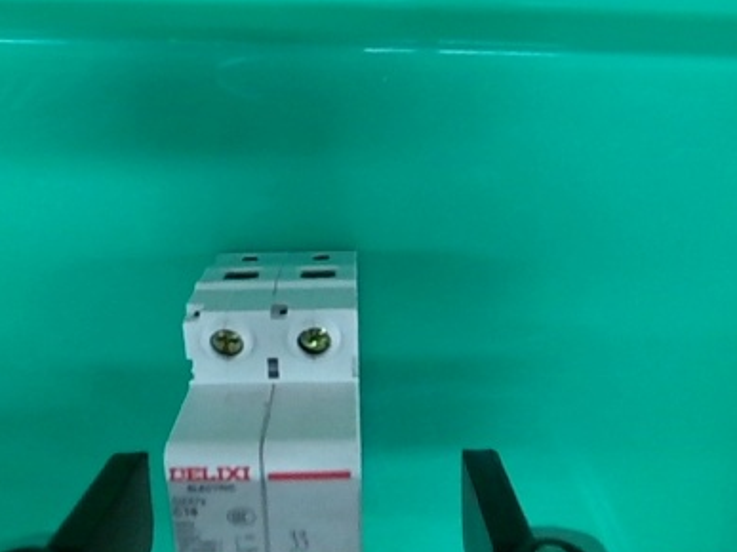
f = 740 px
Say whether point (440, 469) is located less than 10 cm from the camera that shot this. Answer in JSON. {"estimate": false}
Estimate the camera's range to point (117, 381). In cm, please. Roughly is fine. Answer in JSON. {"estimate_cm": 20}
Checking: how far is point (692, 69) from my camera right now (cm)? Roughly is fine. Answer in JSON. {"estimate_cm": 17}
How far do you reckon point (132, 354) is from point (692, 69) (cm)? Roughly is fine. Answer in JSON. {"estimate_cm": 16}
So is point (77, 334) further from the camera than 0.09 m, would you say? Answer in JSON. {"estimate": true}
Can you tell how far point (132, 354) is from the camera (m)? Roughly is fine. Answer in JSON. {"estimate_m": 0.20}
